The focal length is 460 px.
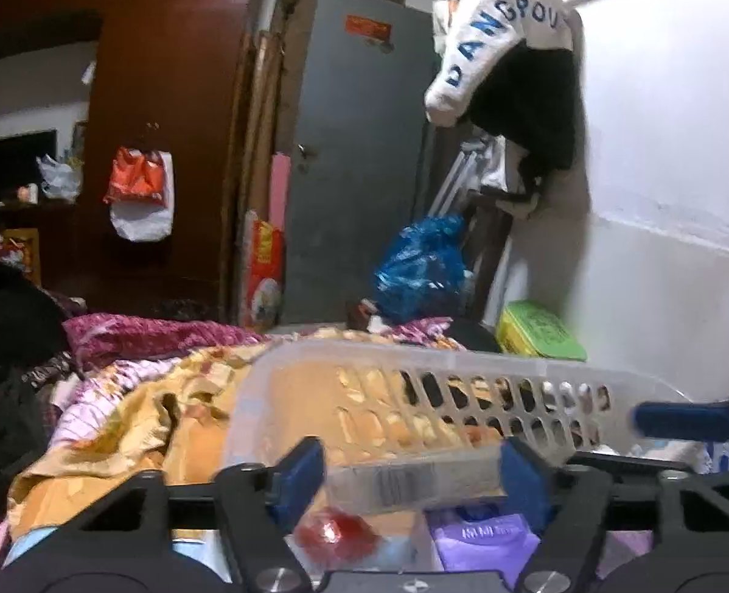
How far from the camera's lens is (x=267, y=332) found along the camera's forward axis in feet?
7.98

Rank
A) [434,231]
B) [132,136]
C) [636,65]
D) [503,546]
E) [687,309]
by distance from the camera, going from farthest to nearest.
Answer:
[132,136]
[434,231]
[636,65]
[687,309]
[503,546]

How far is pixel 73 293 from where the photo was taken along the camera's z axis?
2016 millimetres

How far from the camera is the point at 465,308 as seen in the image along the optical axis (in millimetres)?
1528

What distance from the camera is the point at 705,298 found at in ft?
2.35

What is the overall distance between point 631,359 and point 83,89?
9.593 feet

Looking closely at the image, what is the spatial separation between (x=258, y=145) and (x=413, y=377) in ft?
7.61

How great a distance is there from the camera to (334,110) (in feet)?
7.64

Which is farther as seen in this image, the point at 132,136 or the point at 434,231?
the point at 132,136

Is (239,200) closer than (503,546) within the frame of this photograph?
No

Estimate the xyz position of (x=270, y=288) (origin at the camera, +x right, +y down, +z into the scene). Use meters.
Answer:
(-0.505, -0.045, 2.411)

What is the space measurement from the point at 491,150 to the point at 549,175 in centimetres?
22.5

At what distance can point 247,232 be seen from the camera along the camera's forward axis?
90.97 inches

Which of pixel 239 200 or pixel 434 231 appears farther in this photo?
pixel 239 200

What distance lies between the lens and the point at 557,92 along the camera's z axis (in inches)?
44.23

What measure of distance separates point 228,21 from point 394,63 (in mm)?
944

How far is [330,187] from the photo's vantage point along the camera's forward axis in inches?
96.69

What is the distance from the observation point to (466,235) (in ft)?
5.53

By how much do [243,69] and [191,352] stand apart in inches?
63.69

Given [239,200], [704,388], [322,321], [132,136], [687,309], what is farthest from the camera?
[322,321]

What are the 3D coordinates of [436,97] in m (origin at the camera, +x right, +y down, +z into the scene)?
(0.171, -0.508, 1.068)

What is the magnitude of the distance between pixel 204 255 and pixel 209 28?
3.683 ft

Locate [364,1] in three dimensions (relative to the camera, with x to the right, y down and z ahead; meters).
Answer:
(-0.043, -1.658, 2.161)
